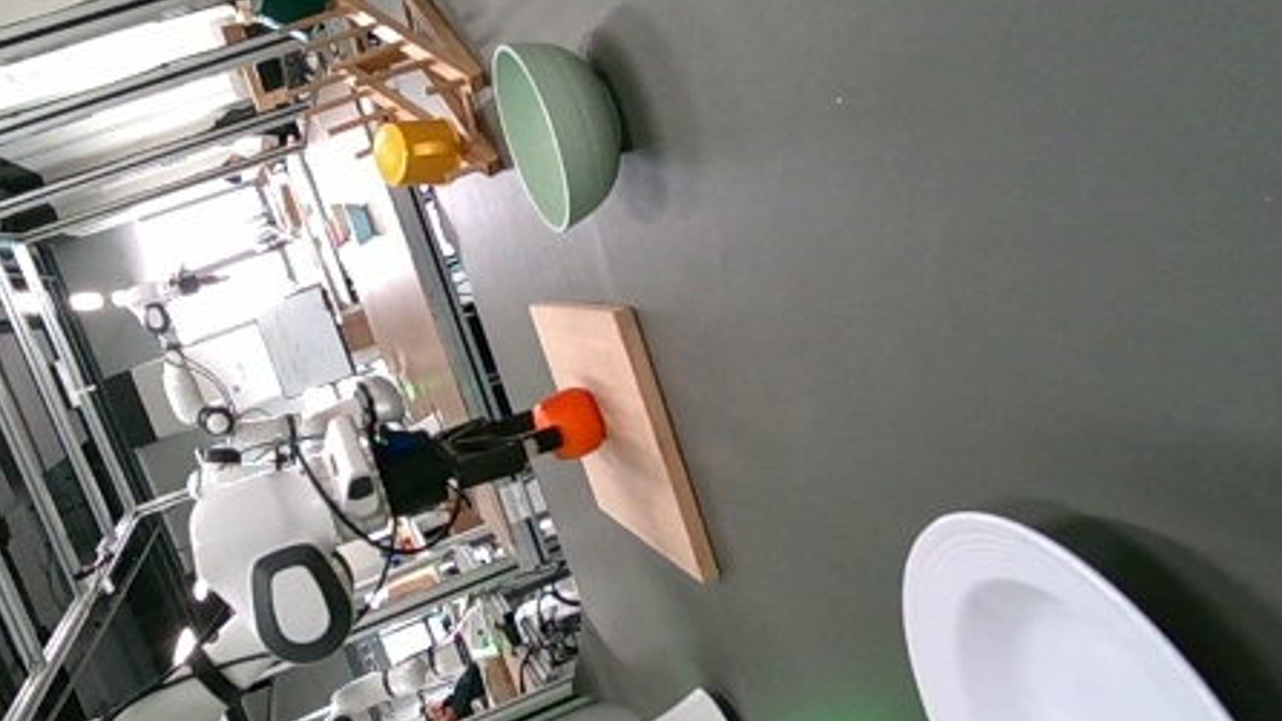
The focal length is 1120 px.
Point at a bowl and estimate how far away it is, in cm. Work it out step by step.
Location: (553, 104)
Endpoints: (534, 44), (589, 210)
Size in the image = √((589 - 534)² + (210 - 44)²) = 175 px
True size ≈ 11.4 cm
Depth = focal length × true size / size in the image = 1120 × 11.4 / 175 = 73.0 cm
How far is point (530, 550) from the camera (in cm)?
235.6
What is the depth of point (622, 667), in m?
1.549
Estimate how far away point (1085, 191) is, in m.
0.355
